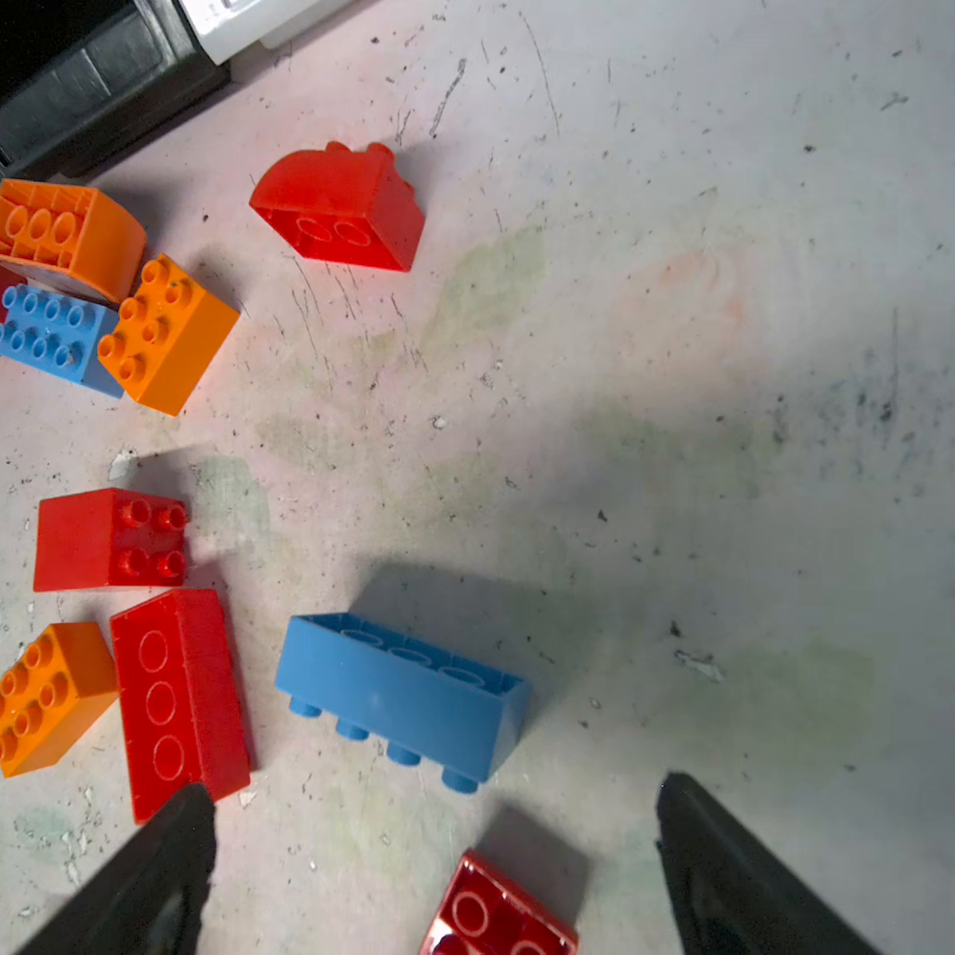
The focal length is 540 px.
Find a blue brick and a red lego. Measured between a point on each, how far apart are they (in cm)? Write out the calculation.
Blue brick: at (402, 691), depth ≈ 13.6 cm
Red lego: at (338, 200), depth ≈ 16.6 cm
Offset across the image ≈ 13.3 cm
Depth offset = 16.6 - 13.6 = 3.0 cm
Straight-line distance = √(offset across the image² + depth offset²) = √(13.3² + 3.0²) = 13.6 cm
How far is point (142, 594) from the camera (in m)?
0.22
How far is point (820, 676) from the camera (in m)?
0.13
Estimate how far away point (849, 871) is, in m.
0.12
